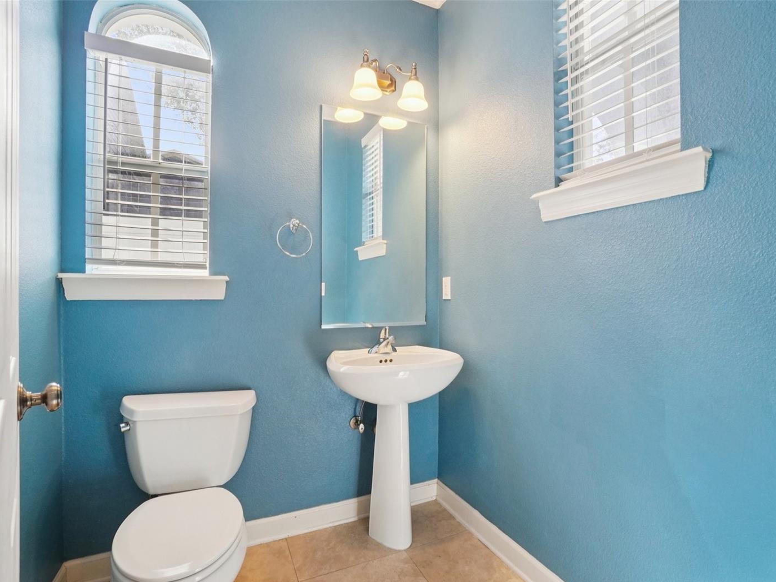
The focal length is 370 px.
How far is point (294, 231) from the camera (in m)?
1.69
